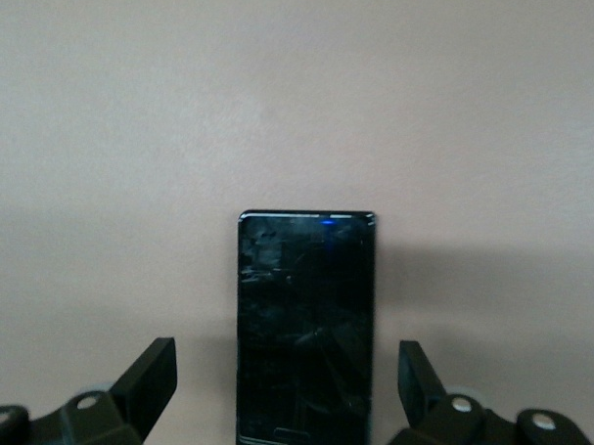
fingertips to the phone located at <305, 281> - 0.041 m
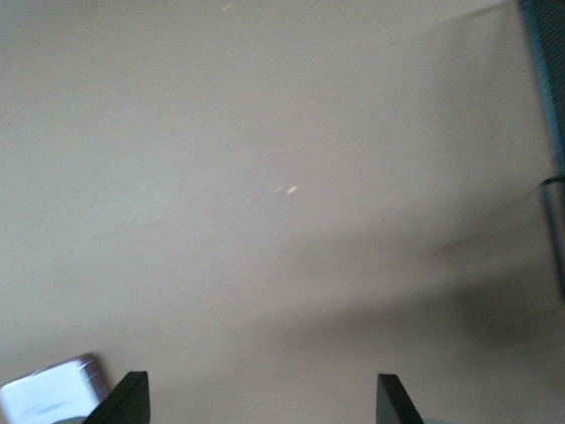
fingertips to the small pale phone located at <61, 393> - 0.221 m
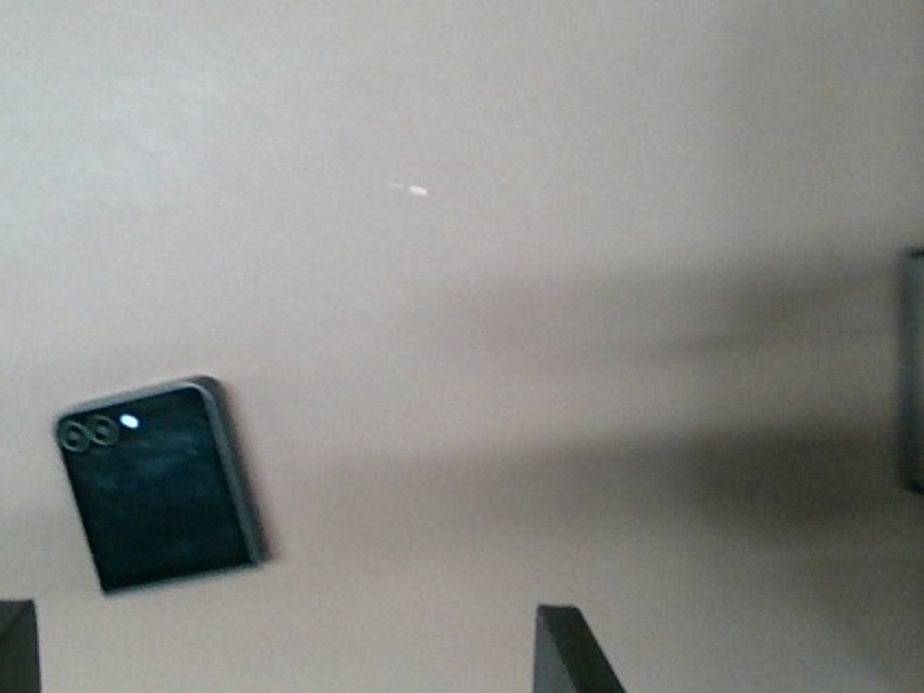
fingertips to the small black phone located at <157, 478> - 0.202 m
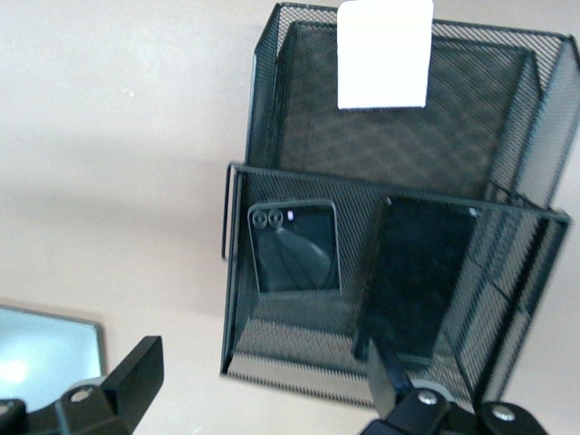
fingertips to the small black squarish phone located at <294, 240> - 0.145 m
